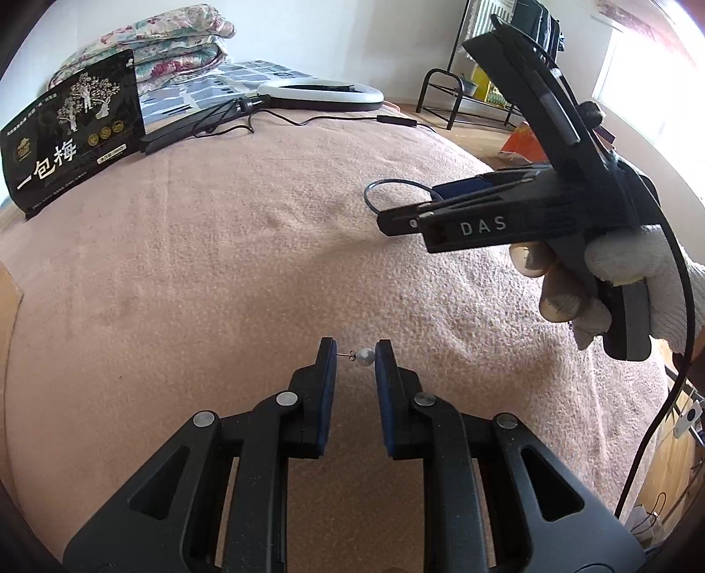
[request] How do the point at 254,308 and the point at 366,268 compare, which is closer to the camera? Reply in plain English.
[reply] Of the point at 366,268 and the point at 254,308, the one nearer the lens is the point at 254,308.
[request] Range to the point at 237,377 in cm? Reply in plain English.
[reply] Looking through the camera, the point at 237,377 is about 11.8 cm away.
[request] Checking: how far is the point at 499,231 from my camera right now in cm? Reply in plain English.
[reply] The point at 499,231 appears at a camera distance of 10.3 cm.
